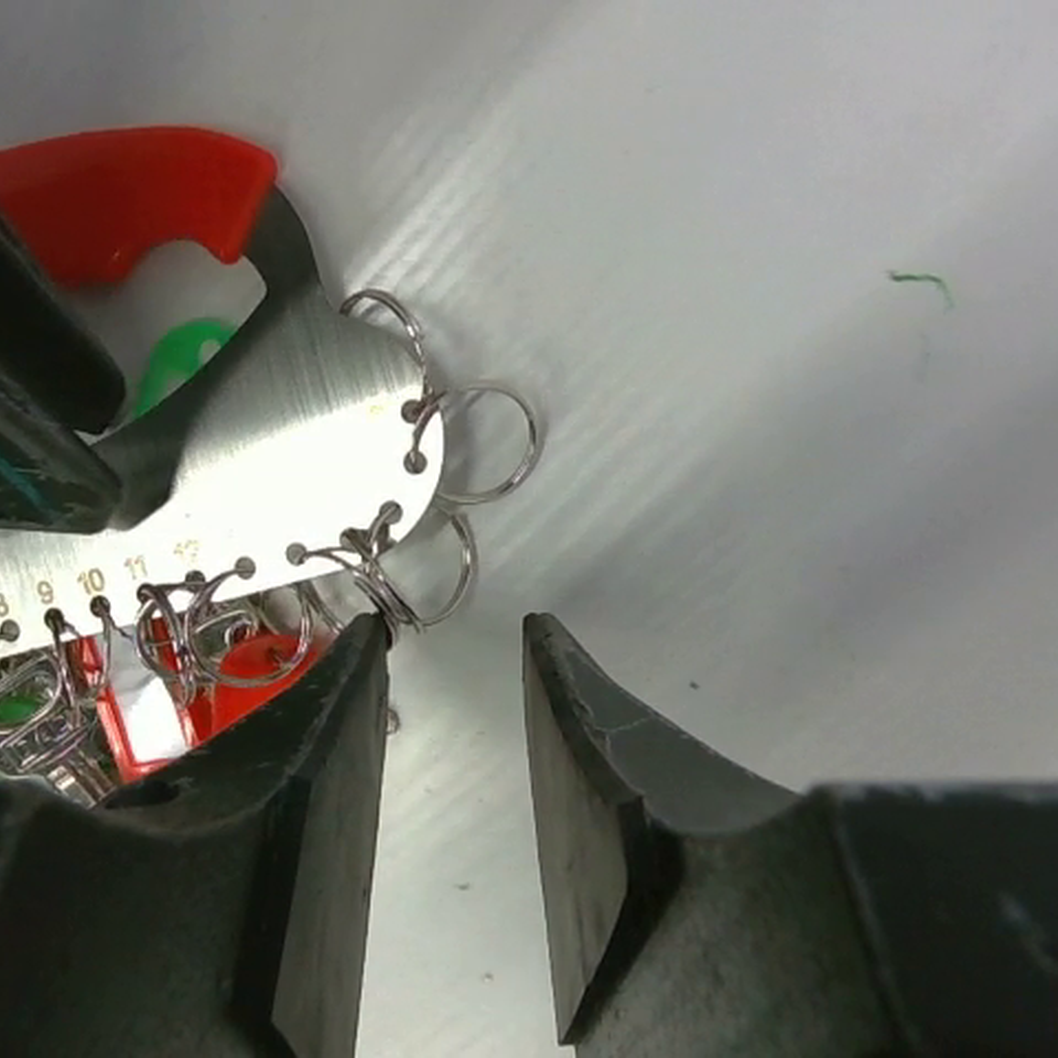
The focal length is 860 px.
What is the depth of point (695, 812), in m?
0.068
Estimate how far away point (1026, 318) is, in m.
0.133
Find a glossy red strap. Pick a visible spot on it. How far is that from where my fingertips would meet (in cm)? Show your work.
Where the fingertips would meet: at (456, 629), depth ≈ 14.9 cm
Glossy red strap: at (93, 199), depth ≈ 15.1 cm
Ahead = object depth - fingertip depth = 15.1 - 14.9 = 0.2 cm
Right of the fingertips ≈ -6.4 cm
Down from the fingertips ≈ -7.6 cm
Distance = sqrt(ahead^2 + right^2 + down^2) = sqrt(0.2^2 + (-6.4)^2 + (-7.6)^2) = 9.9 cm
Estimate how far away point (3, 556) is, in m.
0.163
